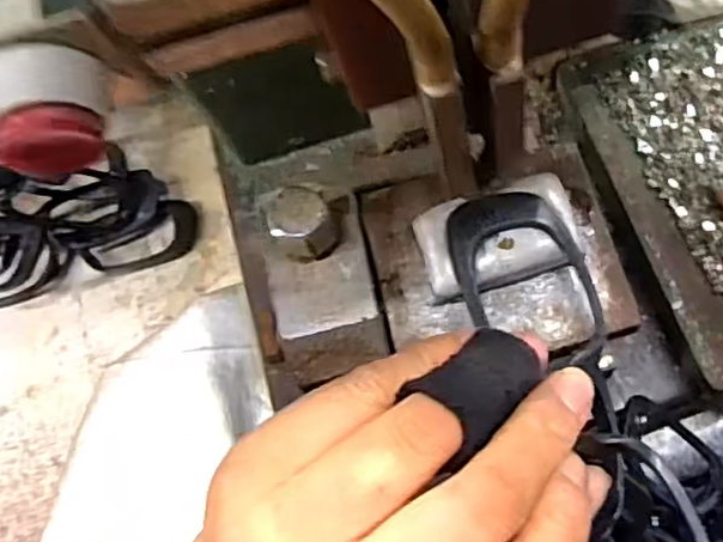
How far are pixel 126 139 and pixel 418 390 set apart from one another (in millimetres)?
408

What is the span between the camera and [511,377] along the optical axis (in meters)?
0.20

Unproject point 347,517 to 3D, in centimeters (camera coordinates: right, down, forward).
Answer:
(-0.2, 5.5, 17.6)

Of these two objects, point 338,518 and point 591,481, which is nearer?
point 338,518

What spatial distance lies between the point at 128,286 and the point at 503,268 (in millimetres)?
329

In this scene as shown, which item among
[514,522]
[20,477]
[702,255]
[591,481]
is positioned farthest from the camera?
[20,477]

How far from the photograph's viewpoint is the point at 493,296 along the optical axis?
24.0 cm

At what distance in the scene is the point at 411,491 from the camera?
0.580 ft

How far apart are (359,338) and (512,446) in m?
0.07

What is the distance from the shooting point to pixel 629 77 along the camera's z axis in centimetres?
39.0

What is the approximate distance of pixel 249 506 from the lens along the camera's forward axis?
188 millimetres

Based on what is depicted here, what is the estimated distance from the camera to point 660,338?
0.37 meters

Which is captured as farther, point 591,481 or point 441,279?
point 441,279

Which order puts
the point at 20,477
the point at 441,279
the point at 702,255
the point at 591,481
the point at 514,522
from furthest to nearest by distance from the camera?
the point at 20,477
the point at 702,255
the point at 441,279
the point at 591,481
the point at 514,522

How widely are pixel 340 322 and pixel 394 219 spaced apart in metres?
0.04

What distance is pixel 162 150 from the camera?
0.54 meters

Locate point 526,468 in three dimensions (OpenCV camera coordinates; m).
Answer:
(0.040, 0.047, 0.177)

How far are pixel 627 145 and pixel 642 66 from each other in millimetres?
51

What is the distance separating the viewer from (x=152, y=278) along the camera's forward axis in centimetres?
50.4

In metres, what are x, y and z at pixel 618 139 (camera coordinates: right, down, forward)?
(0.139, -0.071, 0.380)

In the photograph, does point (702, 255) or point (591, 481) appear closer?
point (591, 481)

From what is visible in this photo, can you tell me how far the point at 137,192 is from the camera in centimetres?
49.9

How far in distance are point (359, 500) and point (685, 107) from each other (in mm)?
298
